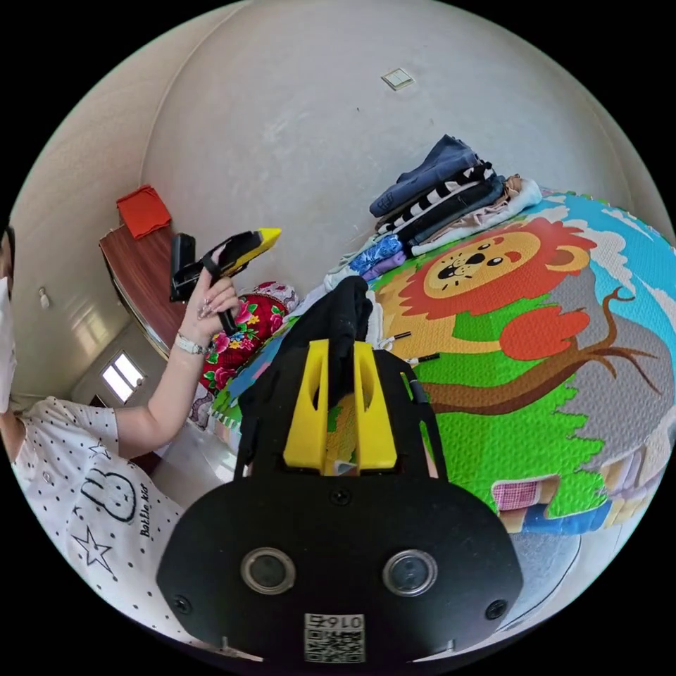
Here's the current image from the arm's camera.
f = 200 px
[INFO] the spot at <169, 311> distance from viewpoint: 65.2in
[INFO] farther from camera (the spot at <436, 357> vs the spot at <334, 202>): The spot at <334, 202>
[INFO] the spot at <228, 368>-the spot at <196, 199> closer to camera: The spot at <228, 368>
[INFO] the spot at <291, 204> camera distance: 48.8in
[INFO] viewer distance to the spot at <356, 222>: 47.1in
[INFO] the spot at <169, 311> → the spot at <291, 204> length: 66.8in
